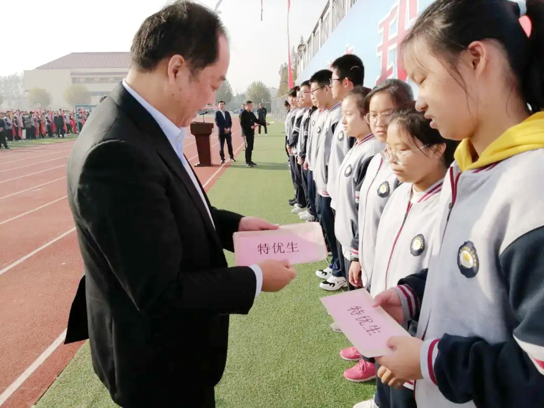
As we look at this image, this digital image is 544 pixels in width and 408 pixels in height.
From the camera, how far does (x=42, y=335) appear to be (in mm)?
3043

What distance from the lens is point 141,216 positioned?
992 millimetres

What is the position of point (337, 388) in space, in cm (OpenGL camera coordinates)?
(38, -108, -228)

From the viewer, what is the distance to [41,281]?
3.99 m

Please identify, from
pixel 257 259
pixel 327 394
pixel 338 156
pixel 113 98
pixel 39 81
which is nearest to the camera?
pixel 113 98

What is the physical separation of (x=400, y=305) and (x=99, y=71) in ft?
289

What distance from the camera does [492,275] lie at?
810mm

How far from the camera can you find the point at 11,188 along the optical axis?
8.94 meters

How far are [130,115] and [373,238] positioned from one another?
1402 millimetres

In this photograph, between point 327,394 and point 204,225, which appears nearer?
point 204,225

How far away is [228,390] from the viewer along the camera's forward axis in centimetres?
230

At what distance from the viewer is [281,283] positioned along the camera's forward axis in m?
1.24

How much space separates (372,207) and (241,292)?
1149mm

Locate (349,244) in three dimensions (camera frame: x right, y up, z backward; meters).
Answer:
(0.51, -0.27, -2.59)

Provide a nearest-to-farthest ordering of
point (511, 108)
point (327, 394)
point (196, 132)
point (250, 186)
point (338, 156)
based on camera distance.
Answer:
point (511, 108), point (327, 394), point (338, 156), point (250, 186), point (196, 132)

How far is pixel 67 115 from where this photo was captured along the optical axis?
27.5 meters

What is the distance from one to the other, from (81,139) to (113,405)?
179 cm

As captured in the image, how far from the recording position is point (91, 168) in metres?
1.00

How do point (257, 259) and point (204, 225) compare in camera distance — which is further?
point (257, 259)

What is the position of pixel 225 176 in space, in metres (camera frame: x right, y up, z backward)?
(-1.11, 0.65, -9.30)

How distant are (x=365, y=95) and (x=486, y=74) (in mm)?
1918

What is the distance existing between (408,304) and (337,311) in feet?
0.83

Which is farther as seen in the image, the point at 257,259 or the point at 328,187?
the point at 328,187
